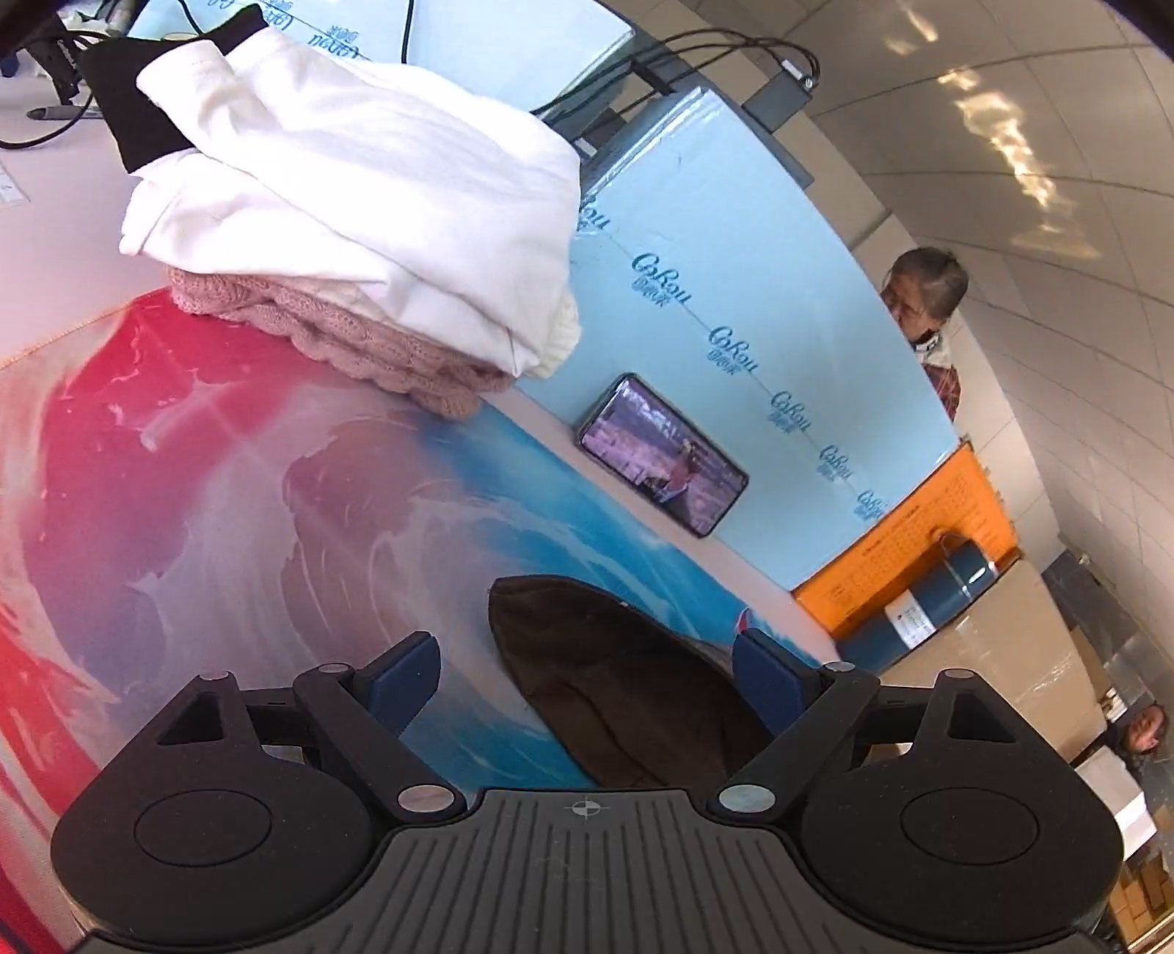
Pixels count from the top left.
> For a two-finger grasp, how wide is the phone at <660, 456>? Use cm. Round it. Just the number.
8
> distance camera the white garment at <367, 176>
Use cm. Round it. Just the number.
19
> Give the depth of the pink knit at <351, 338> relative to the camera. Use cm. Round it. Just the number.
24
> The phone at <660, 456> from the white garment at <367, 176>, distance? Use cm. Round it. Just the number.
33
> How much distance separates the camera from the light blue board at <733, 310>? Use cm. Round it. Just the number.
41
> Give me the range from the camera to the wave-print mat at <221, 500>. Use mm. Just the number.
154
